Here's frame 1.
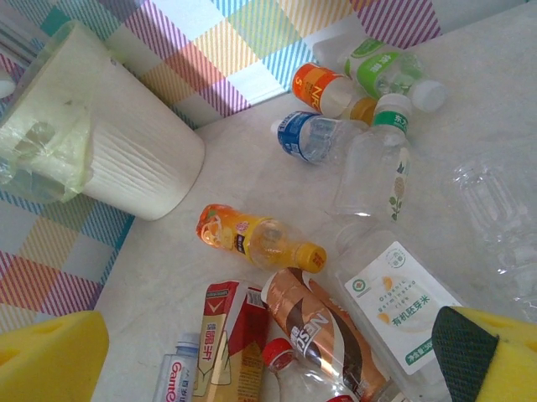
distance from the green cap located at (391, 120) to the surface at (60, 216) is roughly 68.4 centimetres
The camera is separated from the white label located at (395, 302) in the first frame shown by 25.8 centimetres.
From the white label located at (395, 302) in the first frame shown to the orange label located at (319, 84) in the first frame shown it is 30.8 centimetres.
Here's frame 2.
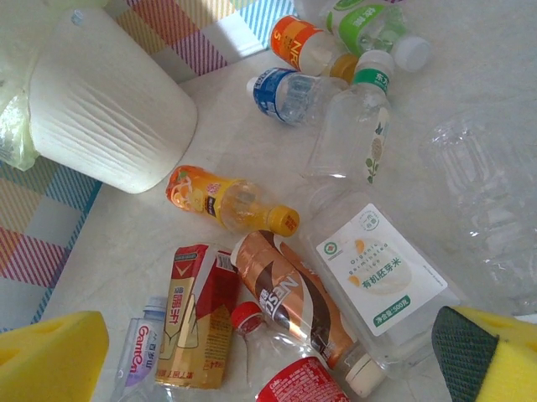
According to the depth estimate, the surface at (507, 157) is 27.5 centimetres from the camera.
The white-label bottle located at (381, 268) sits 24.4 centimetres from the camera.
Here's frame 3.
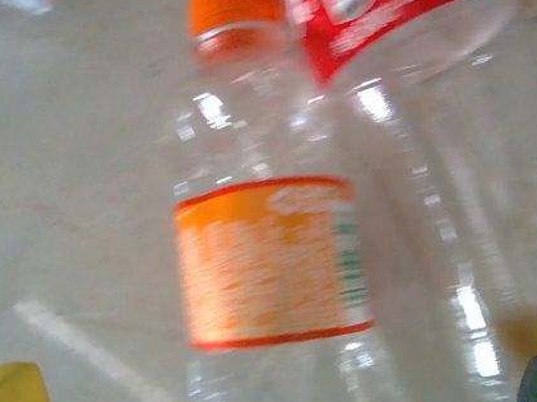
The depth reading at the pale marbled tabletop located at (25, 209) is 19.6 centimetres.
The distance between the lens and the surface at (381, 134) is 18.2 centimetres.
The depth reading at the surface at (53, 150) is 19.8 centimetres.
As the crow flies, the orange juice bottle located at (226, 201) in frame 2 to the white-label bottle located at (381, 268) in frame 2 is 18.6 centimetres.
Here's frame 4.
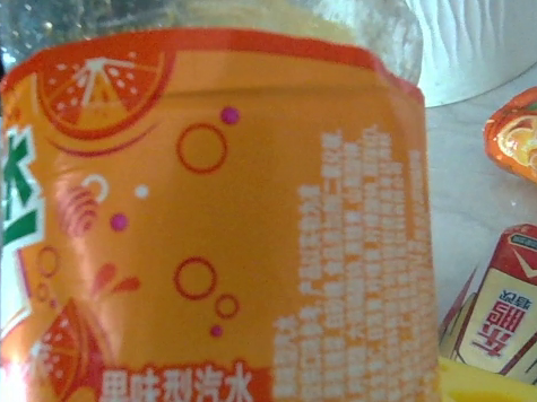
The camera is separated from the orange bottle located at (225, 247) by 5.2 centimetres.
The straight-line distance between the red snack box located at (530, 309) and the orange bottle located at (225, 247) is 22.7 centimetres.
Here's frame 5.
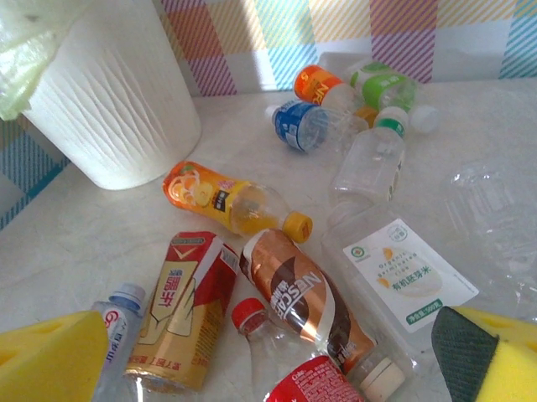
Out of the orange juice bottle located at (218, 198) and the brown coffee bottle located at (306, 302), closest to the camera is the brown coffee bottle.
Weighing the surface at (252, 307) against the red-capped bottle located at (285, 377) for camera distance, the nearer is the red-capped bottle located at (285, 377).
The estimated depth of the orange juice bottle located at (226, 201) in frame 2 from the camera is 36.8 centimetres.
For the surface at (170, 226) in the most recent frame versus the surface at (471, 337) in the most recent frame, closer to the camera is the surface at (471, 337) in the most recent frame.
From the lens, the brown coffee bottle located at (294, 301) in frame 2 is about 27.2 centimetres away.
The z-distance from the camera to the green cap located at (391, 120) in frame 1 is 36.0 centimetres.
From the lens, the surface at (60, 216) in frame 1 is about 70.5 centimetres away.
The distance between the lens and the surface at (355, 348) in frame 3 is 17.4 centimetres.
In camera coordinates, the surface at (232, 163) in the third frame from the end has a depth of 18.5 centimetres.
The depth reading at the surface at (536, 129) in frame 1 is 30.2 centimetres.
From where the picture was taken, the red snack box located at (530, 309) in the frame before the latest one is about 22.8 centimetres away.
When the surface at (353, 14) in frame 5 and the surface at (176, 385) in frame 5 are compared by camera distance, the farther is the surface at (353, 14) in frame 5.
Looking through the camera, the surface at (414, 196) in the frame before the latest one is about 6.6 centimetres away.
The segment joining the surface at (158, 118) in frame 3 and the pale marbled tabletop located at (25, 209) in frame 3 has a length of 6.3 centimetres.
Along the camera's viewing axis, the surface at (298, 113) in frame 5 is 43.4 centimetres out.
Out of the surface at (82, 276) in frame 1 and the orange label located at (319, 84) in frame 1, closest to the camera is the orange label located at (319, 84) in frame 1.
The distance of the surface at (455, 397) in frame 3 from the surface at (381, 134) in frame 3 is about 9.5 centimetres.
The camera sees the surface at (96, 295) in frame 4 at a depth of 5.0 centimetres.
